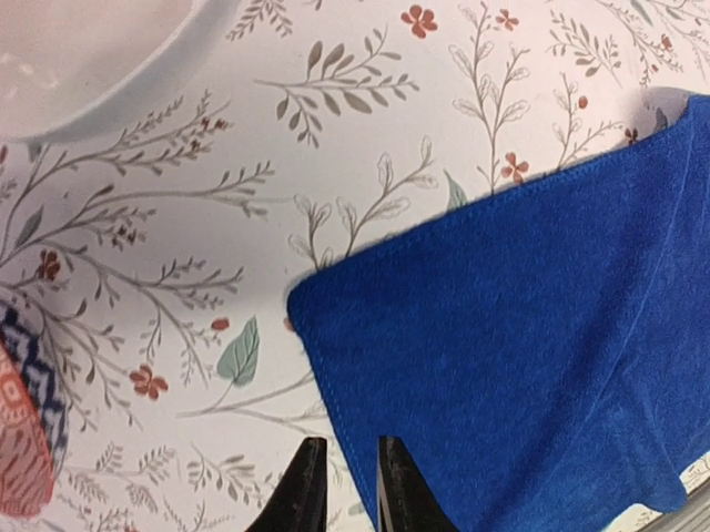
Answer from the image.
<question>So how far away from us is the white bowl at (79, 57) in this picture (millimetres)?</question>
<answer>It's roughly 123 millimetres from the lens.</answer>
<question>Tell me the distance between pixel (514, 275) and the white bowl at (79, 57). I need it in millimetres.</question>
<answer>Close to 222 millimetres.</answer>
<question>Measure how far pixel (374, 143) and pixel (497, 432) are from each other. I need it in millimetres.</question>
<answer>I'd say 150 millimetres.</answer>
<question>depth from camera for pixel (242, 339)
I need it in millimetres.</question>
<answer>About 154 millimetres.</answer>
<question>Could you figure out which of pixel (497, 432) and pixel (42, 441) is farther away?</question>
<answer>Pixel (497, 432).</answer>
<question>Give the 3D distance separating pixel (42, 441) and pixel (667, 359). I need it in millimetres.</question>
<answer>Around 333 millimetres.</answer>
